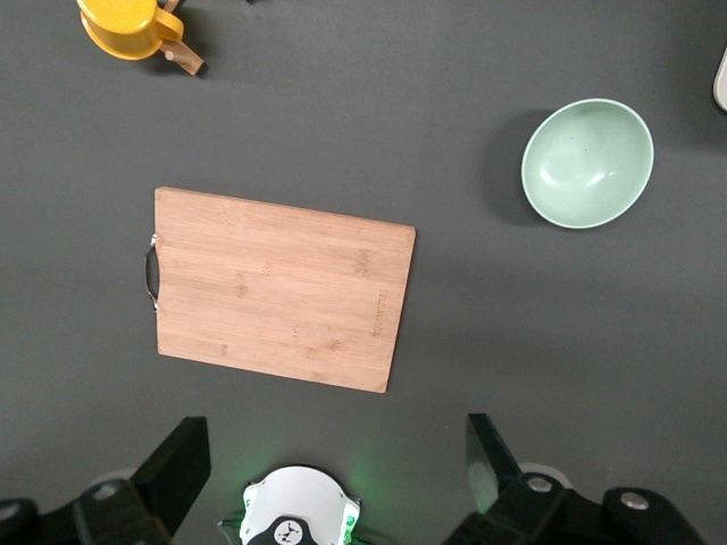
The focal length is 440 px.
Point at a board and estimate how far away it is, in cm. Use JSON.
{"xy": [278, 290], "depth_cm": 58.0}
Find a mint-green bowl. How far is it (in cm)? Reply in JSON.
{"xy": [588, 156], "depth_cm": 50.3}
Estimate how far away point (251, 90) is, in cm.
51.6
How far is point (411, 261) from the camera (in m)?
0.568
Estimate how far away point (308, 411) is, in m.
0.652
